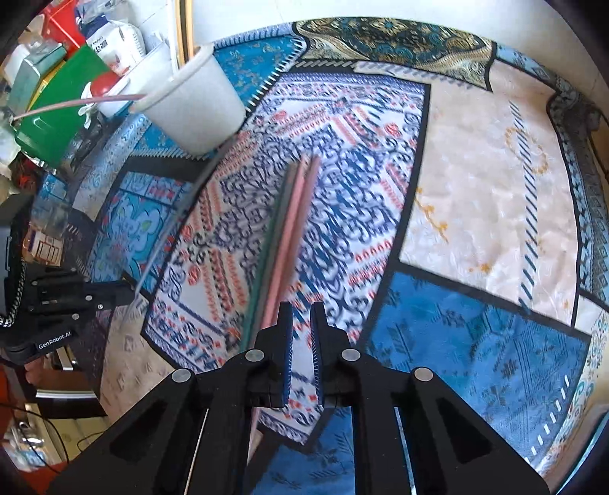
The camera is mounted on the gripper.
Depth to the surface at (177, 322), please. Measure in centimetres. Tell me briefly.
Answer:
From the viewpoint of this photo, the surface at (177, 322) is 16.9 cm away.
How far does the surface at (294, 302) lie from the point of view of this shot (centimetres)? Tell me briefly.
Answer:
In this image, the depth of the surface at (294, 302) is roughly 14.8 cm.
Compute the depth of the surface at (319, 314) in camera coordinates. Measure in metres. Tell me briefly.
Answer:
From the lens, the surface at (319, 314) is about 0.106 m away.
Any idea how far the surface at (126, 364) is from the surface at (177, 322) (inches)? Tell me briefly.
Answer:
The surface at (126, 364) and the surface at (177, 322) are 3.9 in apart.
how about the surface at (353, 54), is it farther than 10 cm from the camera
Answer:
Yes.
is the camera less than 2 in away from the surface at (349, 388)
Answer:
No.
